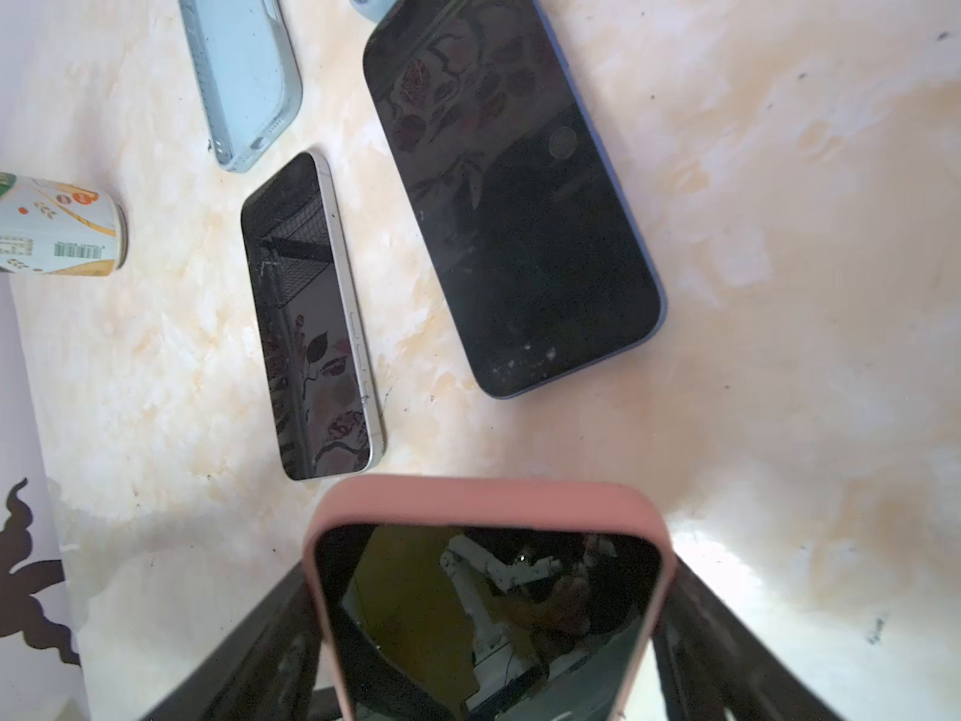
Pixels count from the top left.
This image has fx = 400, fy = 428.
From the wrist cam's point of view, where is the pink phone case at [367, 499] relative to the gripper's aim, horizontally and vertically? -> 0.9 in to the left / 1.1 in up
